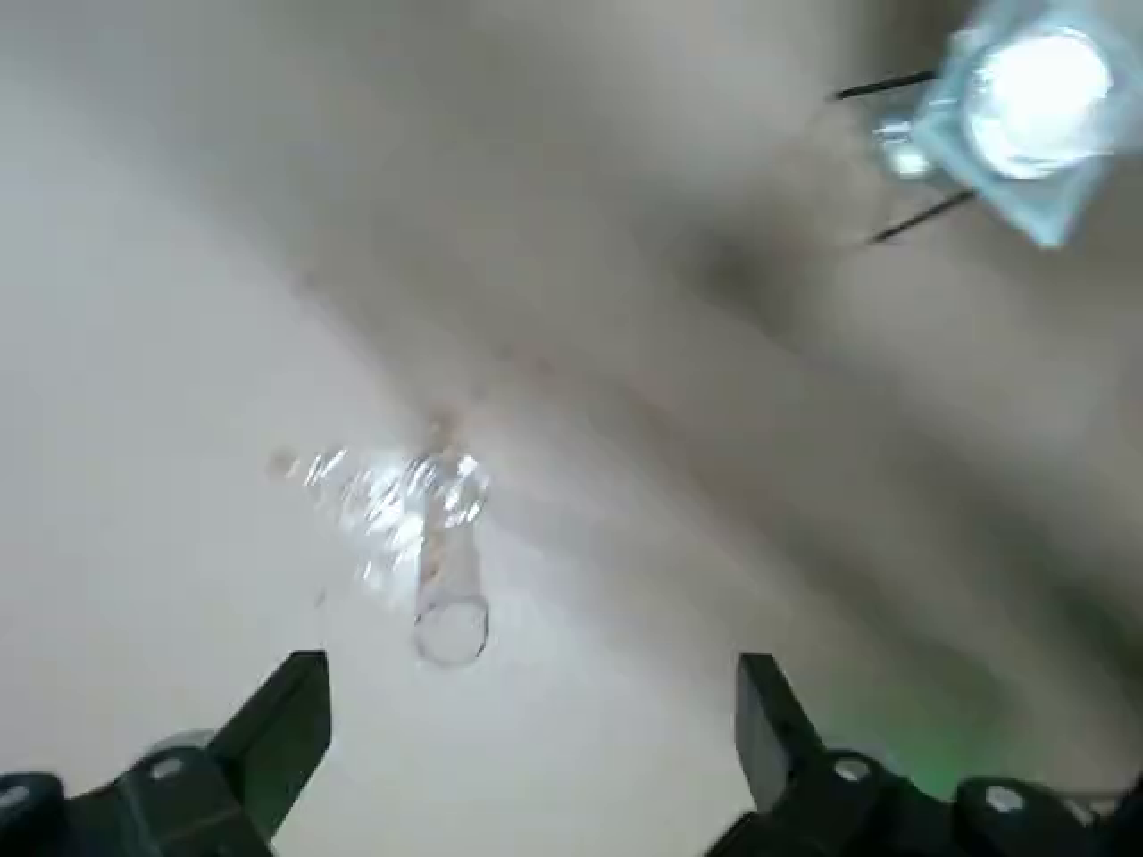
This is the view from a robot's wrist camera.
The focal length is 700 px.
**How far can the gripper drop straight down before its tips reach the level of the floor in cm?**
36.0 cm.

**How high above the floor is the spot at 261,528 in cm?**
0.0 cm.

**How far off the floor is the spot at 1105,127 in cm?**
13.3 cm.

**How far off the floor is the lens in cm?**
50.4 cm.

